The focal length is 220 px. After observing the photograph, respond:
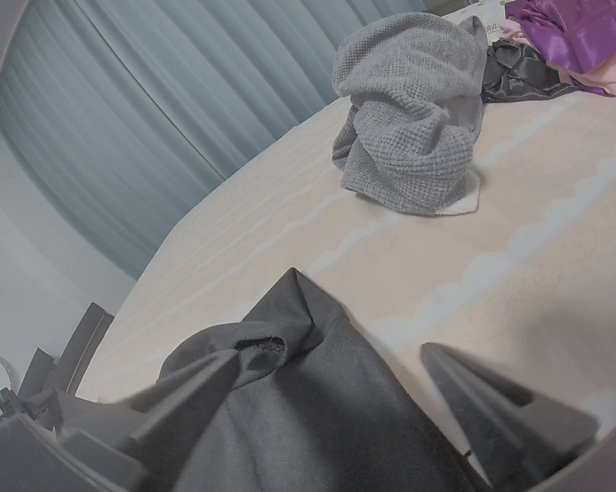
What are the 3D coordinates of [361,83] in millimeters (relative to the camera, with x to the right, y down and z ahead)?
(39, -123, 142)

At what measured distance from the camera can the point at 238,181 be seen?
72.9 centimetres

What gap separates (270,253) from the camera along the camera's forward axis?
22.5 cm

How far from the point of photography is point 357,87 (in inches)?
5.81

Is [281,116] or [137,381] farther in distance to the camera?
[281,116]

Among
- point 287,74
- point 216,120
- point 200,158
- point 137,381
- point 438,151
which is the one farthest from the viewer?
point 200,158

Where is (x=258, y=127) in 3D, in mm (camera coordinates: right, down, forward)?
(-297, -691, 1202)

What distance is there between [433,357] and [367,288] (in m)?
0.056

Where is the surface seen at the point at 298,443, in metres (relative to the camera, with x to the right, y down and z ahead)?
(-0.006, 0.086, 0.078)

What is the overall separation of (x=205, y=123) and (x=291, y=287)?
1406 mm

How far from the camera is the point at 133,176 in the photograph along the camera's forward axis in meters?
1.347

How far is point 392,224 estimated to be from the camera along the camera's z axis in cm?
14.5

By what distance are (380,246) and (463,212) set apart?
0.056 meters

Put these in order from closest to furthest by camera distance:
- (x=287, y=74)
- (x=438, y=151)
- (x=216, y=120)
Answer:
(x=438, y=151) → (x=287, y=74) → (x=216, y=120)

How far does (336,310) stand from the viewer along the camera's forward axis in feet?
0.397

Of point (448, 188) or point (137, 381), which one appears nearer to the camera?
point (448, 188)

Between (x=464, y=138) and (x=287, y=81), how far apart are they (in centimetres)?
127.9

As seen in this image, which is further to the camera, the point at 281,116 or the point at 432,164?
the point at 281,116

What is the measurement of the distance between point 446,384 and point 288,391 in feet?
0.236

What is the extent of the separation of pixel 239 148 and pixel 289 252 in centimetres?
129.8

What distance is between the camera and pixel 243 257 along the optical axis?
0.261 metres

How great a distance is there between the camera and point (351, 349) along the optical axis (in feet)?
0.317

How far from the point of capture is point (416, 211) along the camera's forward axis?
0.132m
